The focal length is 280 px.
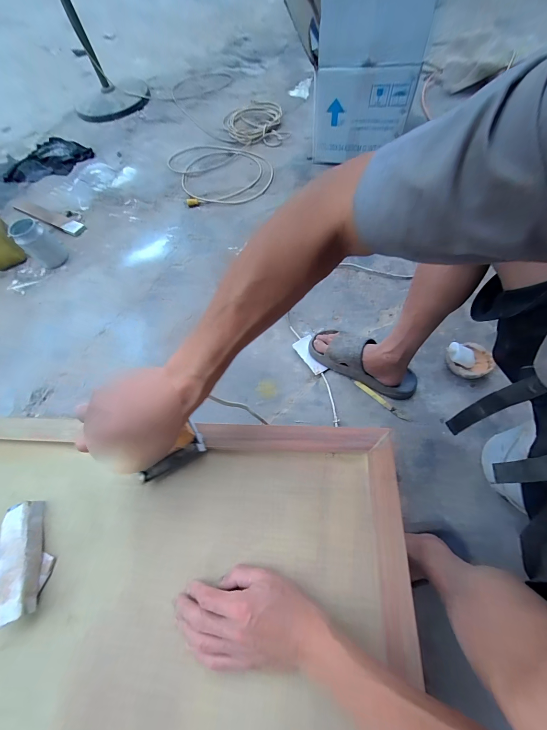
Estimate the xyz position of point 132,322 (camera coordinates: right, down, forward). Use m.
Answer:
(-0.425, -0.127, 0.836)

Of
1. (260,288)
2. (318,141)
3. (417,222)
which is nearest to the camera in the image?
(417,222)

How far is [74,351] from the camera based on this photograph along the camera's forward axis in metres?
0.812

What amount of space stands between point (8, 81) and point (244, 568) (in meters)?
2.244

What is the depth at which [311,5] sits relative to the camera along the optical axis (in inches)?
35.99

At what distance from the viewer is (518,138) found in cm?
14.4

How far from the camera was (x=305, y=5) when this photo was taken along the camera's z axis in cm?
88.9

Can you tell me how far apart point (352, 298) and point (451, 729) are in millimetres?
787

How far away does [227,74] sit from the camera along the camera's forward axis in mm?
1460

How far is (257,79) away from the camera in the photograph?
144.3 cm

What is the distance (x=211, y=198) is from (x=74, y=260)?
549 mm

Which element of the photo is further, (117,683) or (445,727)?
(117,683)

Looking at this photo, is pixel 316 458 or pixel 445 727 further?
pixel 316 458

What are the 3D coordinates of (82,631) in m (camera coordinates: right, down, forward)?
(-0.243, 0.339, 0.348)

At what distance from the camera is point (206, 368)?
0.281 meters

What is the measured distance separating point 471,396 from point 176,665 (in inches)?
29.24

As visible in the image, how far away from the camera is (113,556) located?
384 millimetres

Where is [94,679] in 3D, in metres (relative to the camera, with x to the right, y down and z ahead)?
(-0.214, 0.375, 0.325)

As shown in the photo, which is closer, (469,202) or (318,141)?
(469,202)

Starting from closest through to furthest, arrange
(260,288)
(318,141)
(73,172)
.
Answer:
(260,288) < (318,141) < (73,172)

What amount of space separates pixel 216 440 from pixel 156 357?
0.454 metres

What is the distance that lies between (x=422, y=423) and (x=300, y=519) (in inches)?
16.28

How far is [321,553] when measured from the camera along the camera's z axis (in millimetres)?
369
